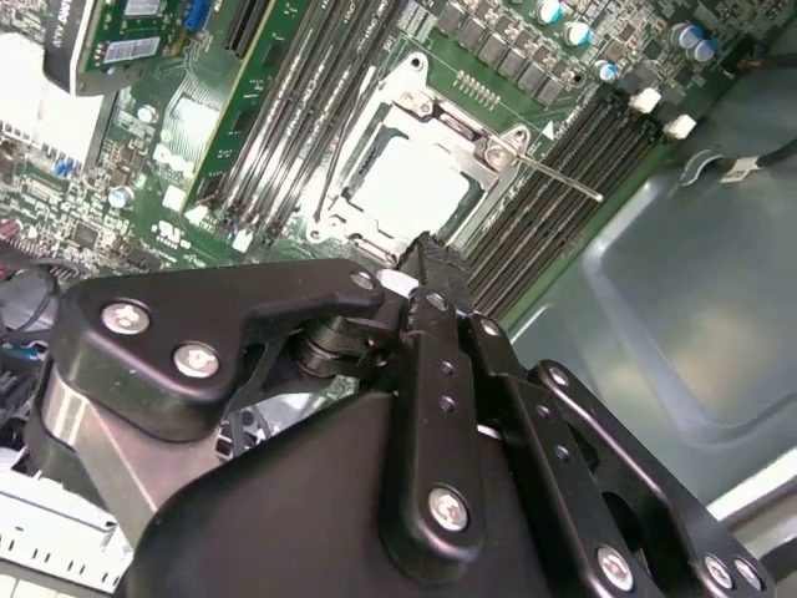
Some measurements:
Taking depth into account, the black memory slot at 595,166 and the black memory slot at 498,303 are 84mm apart.
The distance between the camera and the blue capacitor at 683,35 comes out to 194mm.
